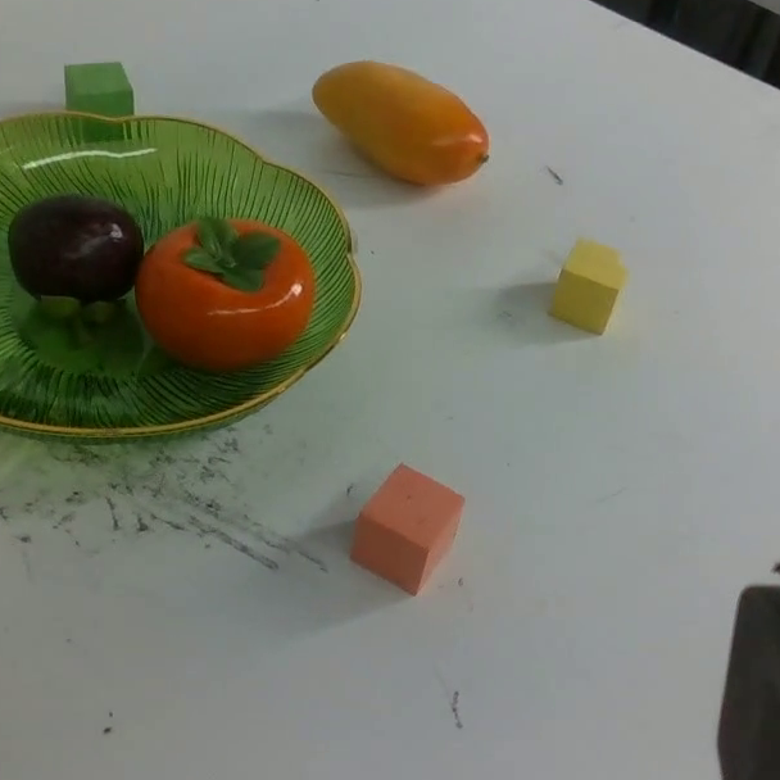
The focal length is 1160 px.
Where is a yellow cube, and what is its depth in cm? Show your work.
Location: (590, 285)
Opposite edges: (573, 325), (605, 247)
Size in pixels = √((605 - 573)² + (325 - 247)²) = 84 px
Actual size ≈ 4.9 cm
Depth = focal length · actual size / size in pixels = 1160 · 4.9 / 84 = 67.7 cm
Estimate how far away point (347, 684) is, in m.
0.490
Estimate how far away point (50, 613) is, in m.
0.488
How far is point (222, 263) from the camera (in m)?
0.557
